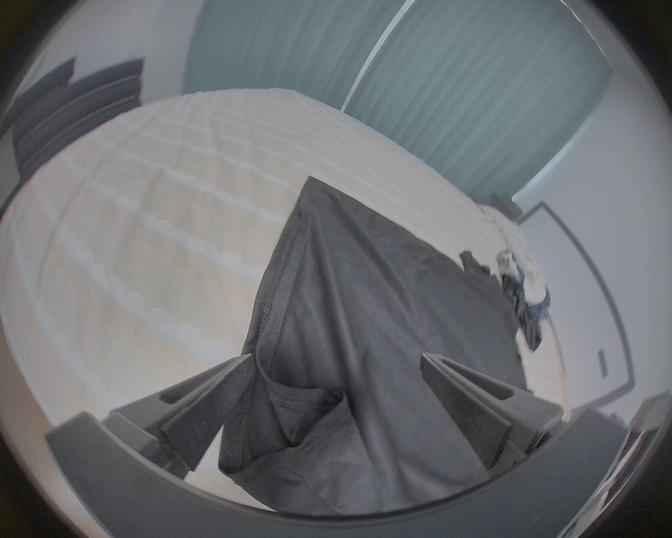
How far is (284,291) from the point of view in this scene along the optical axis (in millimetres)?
165

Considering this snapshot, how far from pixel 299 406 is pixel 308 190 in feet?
0.86

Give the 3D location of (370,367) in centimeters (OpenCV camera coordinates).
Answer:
(3.2, 9.2, 15.4)

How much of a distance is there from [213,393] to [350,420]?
0.12m

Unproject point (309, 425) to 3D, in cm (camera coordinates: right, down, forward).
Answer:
(-1.9, 11.4, 10.5)

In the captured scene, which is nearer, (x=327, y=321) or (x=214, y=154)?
(x=327, y=321)

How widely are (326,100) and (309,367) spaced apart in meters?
1.63

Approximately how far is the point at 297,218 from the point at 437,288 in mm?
233

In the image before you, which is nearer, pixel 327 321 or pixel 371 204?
pixel 327 321

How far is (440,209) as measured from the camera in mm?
526

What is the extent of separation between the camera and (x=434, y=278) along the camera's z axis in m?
0.27

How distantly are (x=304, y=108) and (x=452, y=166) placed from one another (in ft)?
4.22

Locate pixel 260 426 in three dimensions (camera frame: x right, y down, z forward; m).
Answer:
(-0.051, 0.108, 0.094)

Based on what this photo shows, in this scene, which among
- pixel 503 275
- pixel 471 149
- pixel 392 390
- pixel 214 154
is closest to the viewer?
pixel 392 390

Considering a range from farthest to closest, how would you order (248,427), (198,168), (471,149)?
(471,149)
(198,168)
(248,427)

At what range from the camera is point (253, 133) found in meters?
0.31

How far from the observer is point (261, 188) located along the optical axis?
0.743 ft

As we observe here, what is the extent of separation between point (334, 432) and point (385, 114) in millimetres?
1646

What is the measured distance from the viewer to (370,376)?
150 millimetres

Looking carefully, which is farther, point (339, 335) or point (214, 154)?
point (214, 154)

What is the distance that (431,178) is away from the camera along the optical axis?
0.77m

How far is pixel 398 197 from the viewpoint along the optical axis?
1.345ft

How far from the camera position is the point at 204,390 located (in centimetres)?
5.2
